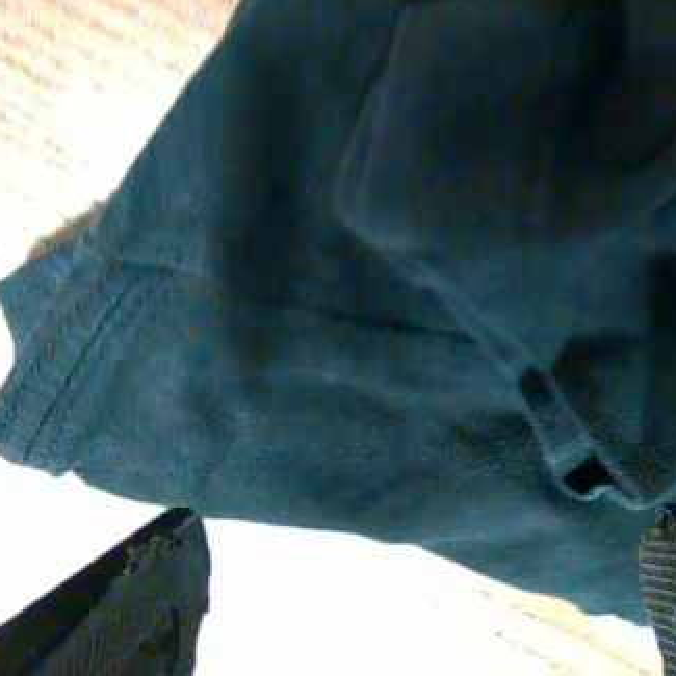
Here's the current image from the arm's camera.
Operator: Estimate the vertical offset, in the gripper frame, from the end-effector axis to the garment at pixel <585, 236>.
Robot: up: 3.2 cm
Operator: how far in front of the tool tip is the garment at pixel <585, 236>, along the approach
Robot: 3.6 cm
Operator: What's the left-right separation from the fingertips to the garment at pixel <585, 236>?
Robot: right: 2.8 cm
